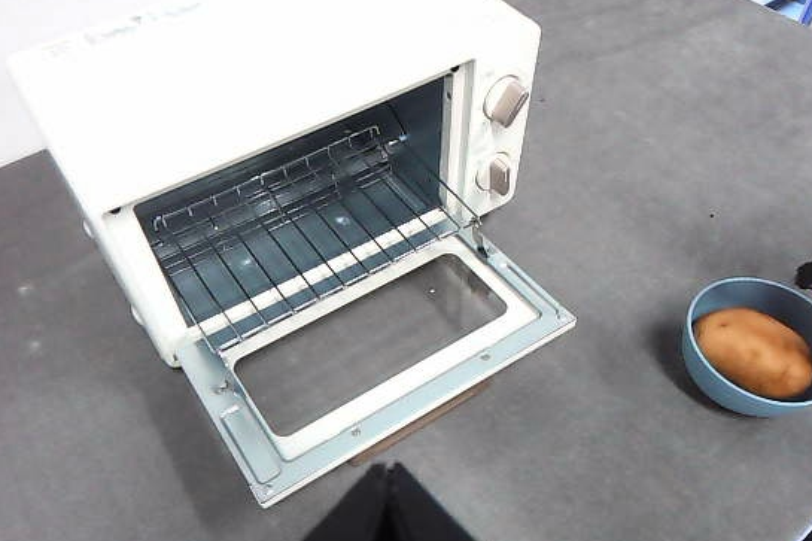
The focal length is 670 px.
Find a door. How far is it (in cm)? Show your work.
Location: (525, 325)
Endpoints: (219, 430), (513, 264)
Size in pixels = √((513 - 219)² + (430 - 264)²) = 338 px
Real size ≈ 28.7 cm
Distance = focal length × real size / size in pixels = 670 × 28.7 / 338 = 56.9 cm
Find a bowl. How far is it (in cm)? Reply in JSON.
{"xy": [757, 410], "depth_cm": 51.7}
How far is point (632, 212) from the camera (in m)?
0.686
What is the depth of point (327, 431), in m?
0.503
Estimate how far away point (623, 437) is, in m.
0.543
